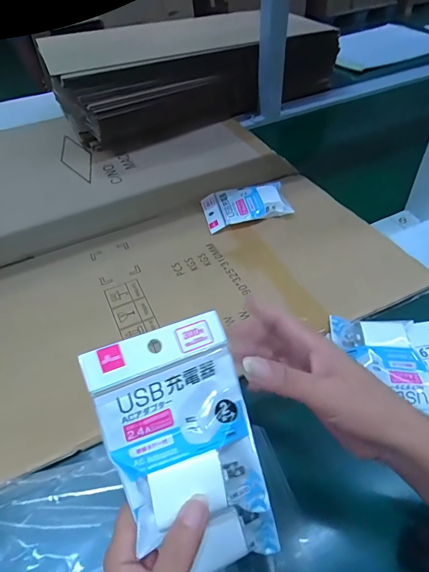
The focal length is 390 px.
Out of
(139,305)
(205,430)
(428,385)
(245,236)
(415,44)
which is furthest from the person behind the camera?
(415,44)

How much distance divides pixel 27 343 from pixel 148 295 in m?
0.152

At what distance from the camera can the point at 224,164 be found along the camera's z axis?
750 mm

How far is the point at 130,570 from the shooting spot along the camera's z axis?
0.769 ft

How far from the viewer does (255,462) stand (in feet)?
0.874

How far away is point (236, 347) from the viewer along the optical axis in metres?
0.362

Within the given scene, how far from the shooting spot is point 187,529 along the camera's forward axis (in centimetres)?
22.2

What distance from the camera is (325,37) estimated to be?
0.920 meters

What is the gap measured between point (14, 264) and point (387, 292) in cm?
52.6

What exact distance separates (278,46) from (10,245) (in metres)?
0.646

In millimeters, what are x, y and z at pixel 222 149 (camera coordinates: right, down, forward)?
(15, -273, 774)

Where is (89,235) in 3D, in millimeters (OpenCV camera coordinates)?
(-200, -82, 623)

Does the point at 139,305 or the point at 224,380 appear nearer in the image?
the point at 224,380

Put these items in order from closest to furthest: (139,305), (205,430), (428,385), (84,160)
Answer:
1. (205,430)
2. (428,385)
3. (139,305)
4. (84,160)

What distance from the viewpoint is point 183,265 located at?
0.549 metres

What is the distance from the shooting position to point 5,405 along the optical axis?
1.307ft

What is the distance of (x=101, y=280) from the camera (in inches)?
20.88

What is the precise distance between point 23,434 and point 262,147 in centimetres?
64.0

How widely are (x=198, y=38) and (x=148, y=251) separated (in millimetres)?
492

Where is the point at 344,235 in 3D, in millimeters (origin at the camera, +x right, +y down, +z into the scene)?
(194, -75, 580)

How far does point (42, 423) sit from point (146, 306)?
0.175 meters

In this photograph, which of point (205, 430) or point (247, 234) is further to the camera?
point (247, 234)

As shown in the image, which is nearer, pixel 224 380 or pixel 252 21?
pixel 224 380
